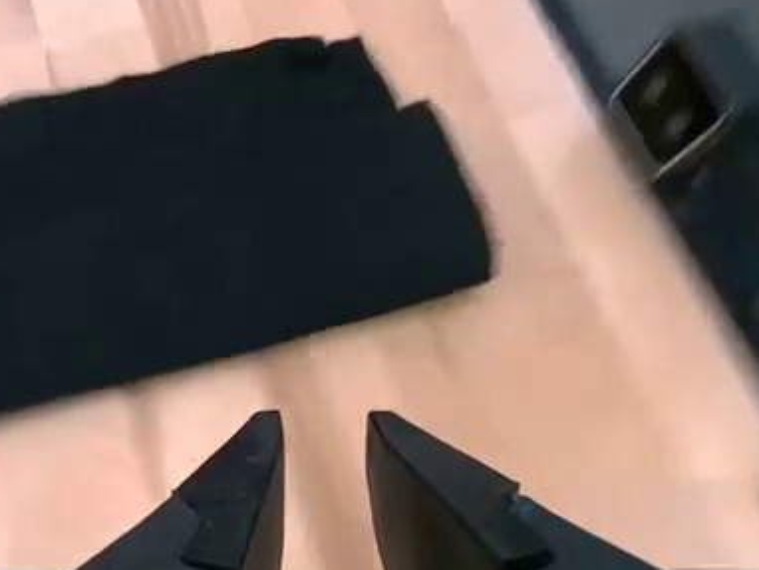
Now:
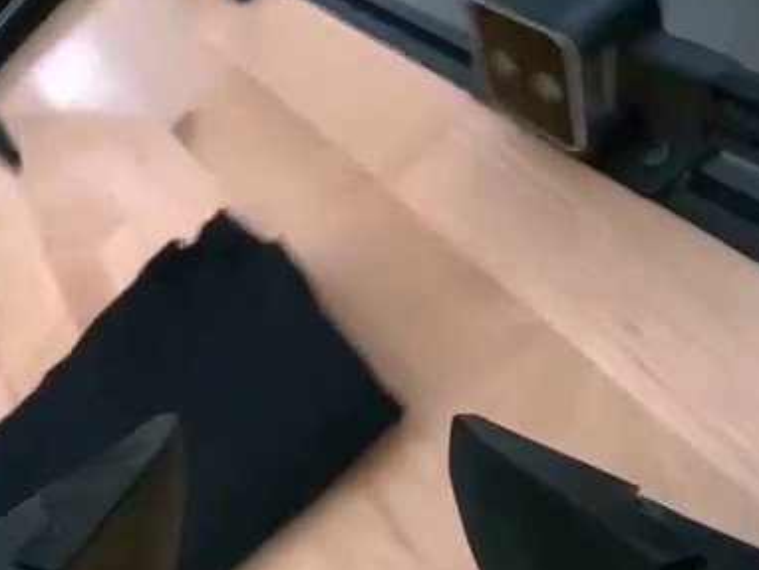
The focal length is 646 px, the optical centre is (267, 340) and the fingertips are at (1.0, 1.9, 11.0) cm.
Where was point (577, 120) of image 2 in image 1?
[672, 161]
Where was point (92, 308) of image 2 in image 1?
[178, 44]
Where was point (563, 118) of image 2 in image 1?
[666, 156]
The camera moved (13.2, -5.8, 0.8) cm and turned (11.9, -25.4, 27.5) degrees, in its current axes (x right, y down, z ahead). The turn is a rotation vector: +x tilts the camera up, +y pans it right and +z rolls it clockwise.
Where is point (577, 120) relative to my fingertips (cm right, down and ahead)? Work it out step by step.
Match in image 1: (672, 161)
Lens distortion: small
Corrected for the turn = (672, 161) rotated by (-11.9, 25.4, -27.5) degrees = (1005, -59)
Shift in x = 1005 - 577 = 428 px
Pixels from centre = 1005 - 267 = 738 px
Depth = (focal length * move right - pixels from centre * move ahead) / shift = (646 * 13.2 - 738 * 0.8) / 428 = (8527.2 - 590.4) / 428 = 7936.8 / 428 = 18.5 cm
Right of the camera = (x - centre x) * depth / focal length = (577 - 267) * 18.5 / 646 = 8.9 cm
Down from the camera = (y - centre y) * depth / focal length = (120 - 340) * 18.5 / 646 = -6.3 cm
From the fingertips = (right, down, depth) - fingertips = (8.9, -6.3, 18.5) - (1.0, 1.9, 11.0) = (7.9, -8.2, 7.5) cm
Between the fingers? no
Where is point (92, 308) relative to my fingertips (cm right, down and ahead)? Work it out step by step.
Match in image 1: (178, 44)
Lens distortion: small
Corrected for the turn = (178, 44) rotated by (-11.9, 25.4, -27.5) degrees = (367, 194)
Shift in x = 367 - 92 = 275 px
Pixels from centre = 367 - 267 = 100 px
Depth = (focal length * move right - pixels from centre * move ahead) / shift = (646 * 13.2 - 100 * 0.8) / 275 = (8527.2 - 80) / 275 = 8447.2 / 275 = 30.7 cm
Right of the camera = (x - centre x) * depth / focal length = (92 - 267) * 30.7 / 646 = -8.3 cm
Down from the camera = (y - centre y) * depth / focal length = (308 - 340) * 30.7 / 646 = -1.5 cm
From the fingertips = (right, down, depth) - fingertips = (-8.3, -1.5, 30.7) - (1.0, 1.9, 11.0) = (-9.3, -3.4, 19.7) cm
Between the fingers? no
